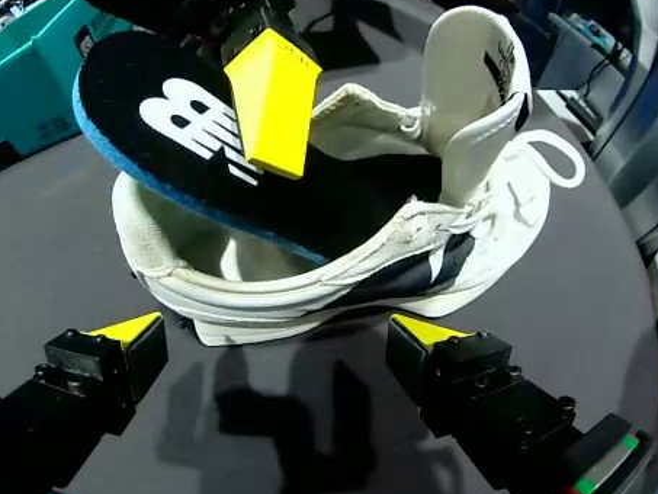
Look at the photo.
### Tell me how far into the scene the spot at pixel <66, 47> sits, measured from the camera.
19.3 centimetres

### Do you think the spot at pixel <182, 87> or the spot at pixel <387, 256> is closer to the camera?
The spot at pixel <182, 87>

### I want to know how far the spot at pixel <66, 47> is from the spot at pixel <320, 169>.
35.5 centimetres

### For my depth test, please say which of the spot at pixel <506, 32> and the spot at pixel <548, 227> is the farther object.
The spot at pixel <548, 227>

